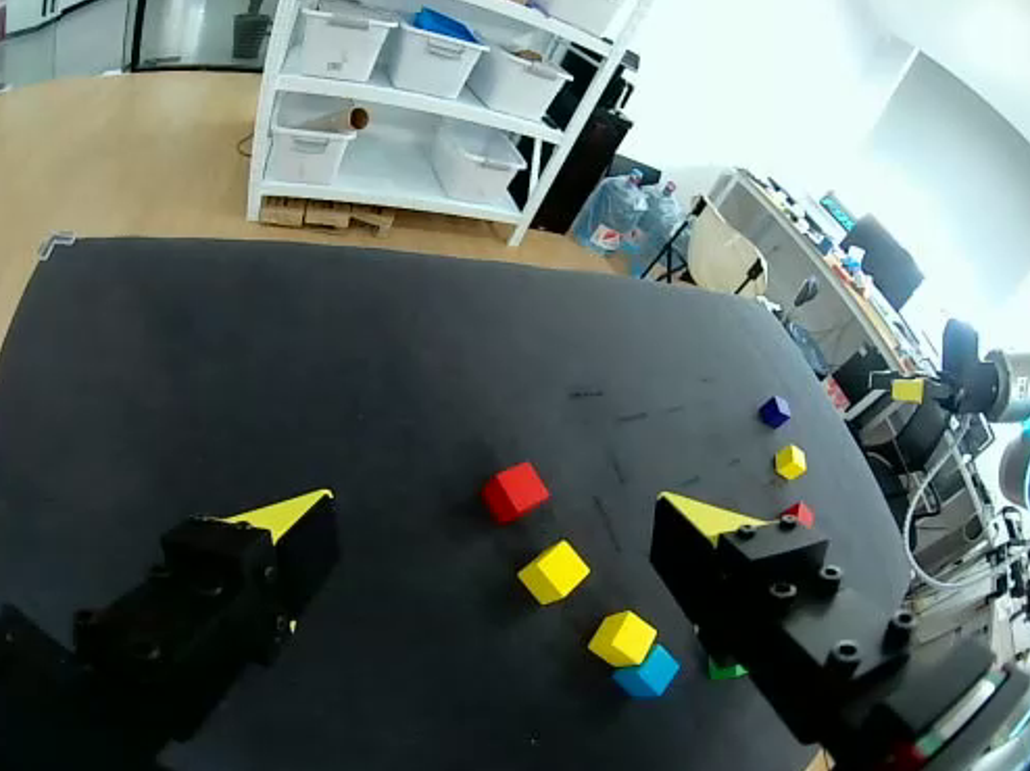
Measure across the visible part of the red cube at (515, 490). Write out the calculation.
Actual size ≈ 3.9 cm
Edges: (489, 507), (537, 477)
Size in pixels = √((537 − 489)² + (507 − 477)²) = 57 px
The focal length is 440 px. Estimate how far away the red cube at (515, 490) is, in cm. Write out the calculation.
Depth = focal length × actual size ÷ size in pixels = 440 × 3.9 ÷ 57 = 30.1 cm
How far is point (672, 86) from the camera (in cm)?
205.5
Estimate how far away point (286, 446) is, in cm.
26.2
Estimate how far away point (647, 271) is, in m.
2.029
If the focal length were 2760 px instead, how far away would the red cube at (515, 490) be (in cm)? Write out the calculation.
Depth = focal length × actual size ÷ size in pixels = 2760 × 3.9 ÷ 57 = 188.8 cm
